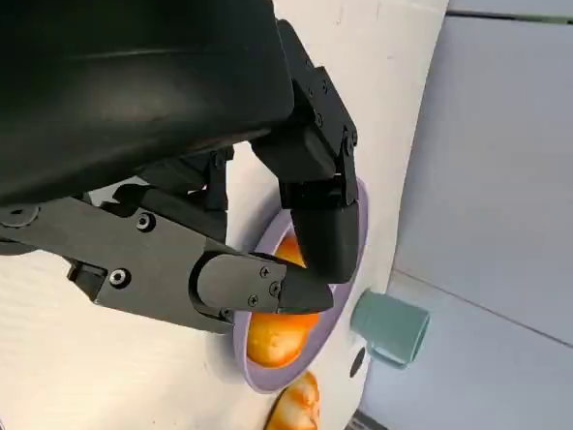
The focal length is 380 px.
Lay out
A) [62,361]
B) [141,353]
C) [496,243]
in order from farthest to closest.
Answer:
[496,243], [141,353], [62,361]

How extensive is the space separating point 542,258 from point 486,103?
227 mm

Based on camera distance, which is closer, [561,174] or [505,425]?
[561,174]

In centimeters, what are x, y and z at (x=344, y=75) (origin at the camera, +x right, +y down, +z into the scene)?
(5.1, -12.4, 33.3)

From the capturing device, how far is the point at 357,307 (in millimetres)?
555

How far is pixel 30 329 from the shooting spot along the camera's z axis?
0.547ft

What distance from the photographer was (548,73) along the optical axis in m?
0.444

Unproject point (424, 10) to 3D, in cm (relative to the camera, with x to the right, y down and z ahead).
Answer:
(15.9, -23.7, 43.1)

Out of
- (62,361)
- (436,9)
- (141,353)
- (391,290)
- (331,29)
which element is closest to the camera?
(62,361)

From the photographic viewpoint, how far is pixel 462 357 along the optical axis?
2.059 ft

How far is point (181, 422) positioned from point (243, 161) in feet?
0.663

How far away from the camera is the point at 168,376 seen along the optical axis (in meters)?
0.257

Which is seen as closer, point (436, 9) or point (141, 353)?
point (141, 353)

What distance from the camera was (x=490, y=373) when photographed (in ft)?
1.978

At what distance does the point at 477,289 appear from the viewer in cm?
58.0

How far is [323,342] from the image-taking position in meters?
0.401

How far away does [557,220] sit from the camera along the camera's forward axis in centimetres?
48.5

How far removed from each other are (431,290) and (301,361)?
0.340 metres

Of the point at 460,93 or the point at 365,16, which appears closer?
the point at 365,16

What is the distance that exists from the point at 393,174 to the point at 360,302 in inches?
7.61

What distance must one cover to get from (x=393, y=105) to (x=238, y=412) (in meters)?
0.377

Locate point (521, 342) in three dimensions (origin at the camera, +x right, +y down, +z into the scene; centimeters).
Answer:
(35.5, 19.3, 55.9)

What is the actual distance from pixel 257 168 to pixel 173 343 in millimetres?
131
